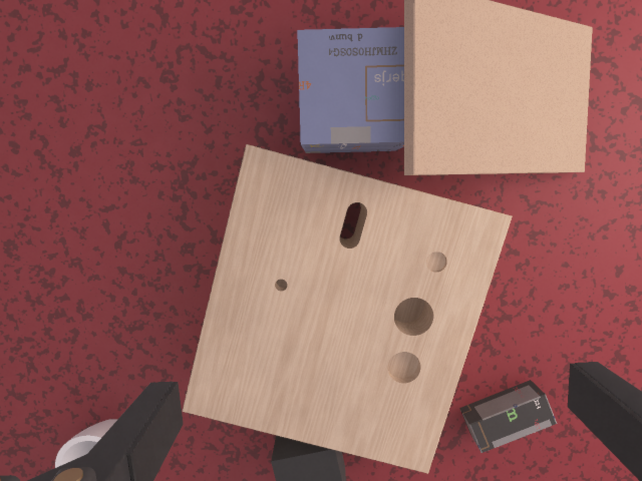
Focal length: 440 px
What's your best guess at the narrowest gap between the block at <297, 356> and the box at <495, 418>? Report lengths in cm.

3

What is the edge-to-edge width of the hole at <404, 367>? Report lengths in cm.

2

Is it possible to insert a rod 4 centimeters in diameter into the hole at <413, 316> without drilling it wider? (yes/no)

No

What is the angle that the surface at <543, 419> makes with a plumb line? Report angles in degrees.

90

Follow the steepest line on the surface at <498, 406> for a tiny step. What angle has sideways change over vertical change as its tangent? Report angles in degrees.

0

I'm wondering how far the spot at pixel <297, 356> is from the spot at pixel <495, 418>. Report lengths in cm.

16

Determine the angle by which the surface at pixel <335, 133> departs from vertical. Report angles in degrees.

90

